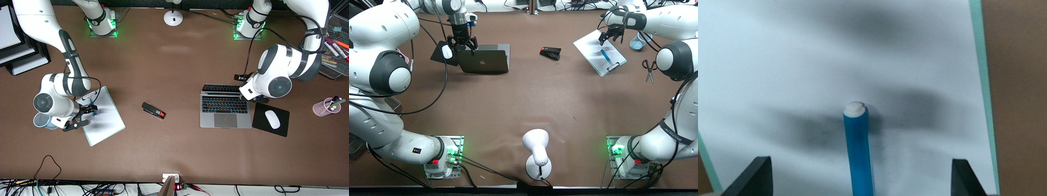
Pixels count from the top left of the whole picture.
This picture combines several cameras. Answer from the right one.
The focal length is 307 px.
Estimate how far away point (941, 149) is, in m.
0.228
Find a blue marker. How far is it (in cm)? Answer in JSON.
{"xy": [858, 172], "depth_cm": 21.8}
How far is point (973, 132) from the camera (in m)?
0.224
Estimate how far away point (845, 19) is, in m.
0.203
